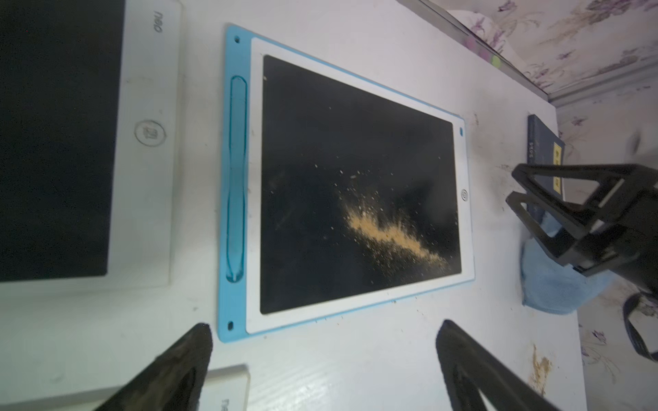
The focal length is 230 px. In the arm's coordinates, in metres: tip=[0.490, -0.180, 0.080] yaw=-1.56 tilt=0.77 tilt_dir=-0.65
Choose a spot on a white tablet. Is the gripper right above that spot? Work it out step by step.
White tablet: pixel (345, 216)
Spot straight below the gripper: (272, 294)
Error right in the picture ≈ 0.061 m
Error up in the picture ≈ 0.050 m
Picture right, in the arm's axes = (cos(yaw), sin(yaw)) = (cos(-1.56), sin(-1.56)) = (0.011, -1.000)
Picture up, in the arm's axes = (-sin(yaw), cos(yaw)) = (1.000, 0.011)
Move = error right * picture right + error up * picture up = 0.061 * (0.011, -1.000) + 0.050 * (1.000, 0.011) = (0.051, -0.060) m
Target = tip + move = (0.490, -0.180) + (0.051, -0.060) = (0.541, -0.240) m
Length of the move = sqrt(0.051^2 + (-0.060)^2) = 0.079 m
Lined up (within 0.02 m)? 0.079 >= 0.02, so no
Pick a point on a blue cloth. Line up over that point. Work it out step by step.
Blue cloth: pixel (558, 290)
Spot straight below the gripper: (272, 294)
Error right in the picture ≈ 0.391 m
Error up in the picture ≈ -0.038 m
Picture right, in the arm's axes = (cos(yaw), sin(yaw)) = (cos(-1.56), sin(-1.56)) = (0.011, -1.000)
Picture up, in the arm's axes = (-sin(yaw), cos(yaw)) = (1.000, 0.011)
Move = error right * picture right + error up * picture up = 0.391 * (0.011, -1.000) + (-0.038) * (1.000, 0.011) = (-0.034, -0.391) m
Target = tip + move = (0.490, -0.180) + (-0.034, -0.391) = (0.456, -0.571) m
Length of the move = sqrt((-0.034)^2 + (-0.391)^2) = 0.392 m
Already lined up (within 0.02 m)? 0.392 >= 0.02, so no
